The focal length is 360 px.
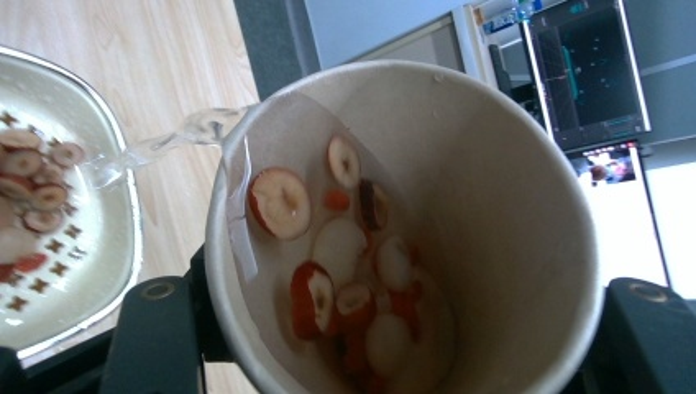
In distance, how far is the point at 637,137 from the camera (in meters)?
1.401

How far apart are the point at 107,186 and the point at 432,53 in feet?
4.470

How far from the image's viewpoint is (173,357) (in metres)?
0.055

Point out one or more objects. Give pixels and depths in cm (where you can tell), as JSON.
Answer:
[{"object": "perforated strainer", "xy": [66, 247], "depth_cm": 19.5}, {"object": "paper cup", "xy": [411, 230]}]

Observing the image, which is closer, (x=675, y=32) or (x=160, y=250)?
(x=160, y=250)

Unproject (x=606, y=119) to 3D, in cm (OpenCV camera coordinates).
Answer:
(106.2, -32.2, 144.1)

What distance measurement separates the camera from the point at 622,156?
142.1 cm

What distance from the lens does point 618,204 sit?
4.791 feet

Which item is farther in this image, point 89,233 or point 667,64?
point 667,64

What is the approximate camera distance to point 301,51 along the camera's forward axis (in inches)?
63.81

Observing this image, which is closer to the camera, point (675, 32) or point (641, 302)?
point (641, 302)

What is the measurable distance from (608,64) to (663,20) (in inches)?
14.42

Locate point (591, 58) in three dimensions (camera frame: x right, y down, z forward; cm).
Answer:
(99.5, -56.6, 143.1)

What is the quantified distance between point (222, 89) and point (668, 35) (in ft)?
6.283

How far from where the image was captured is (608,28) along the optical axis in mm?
1381

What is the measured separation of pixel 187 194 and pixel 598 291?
0.376 metres

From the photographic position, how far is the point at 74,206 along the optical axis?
0.201 m

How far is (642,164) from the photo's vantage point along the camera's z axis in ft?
4.578
